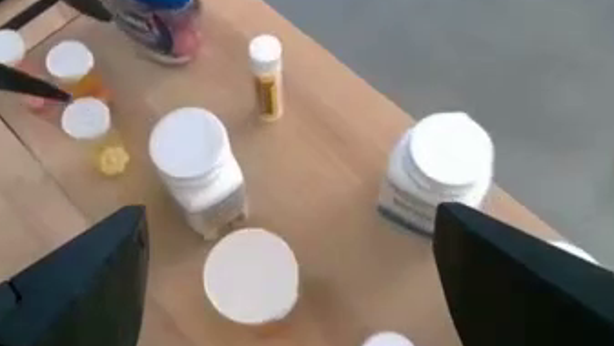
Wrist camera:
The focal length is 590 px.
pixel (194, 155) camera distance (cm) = 29
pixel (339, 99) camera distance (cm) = 39
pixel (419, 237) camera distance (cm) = 36
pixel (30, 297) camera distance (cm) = 7
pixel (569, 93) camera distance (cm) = 155
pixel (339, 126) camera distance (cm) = 38
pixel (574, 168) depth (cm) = 147
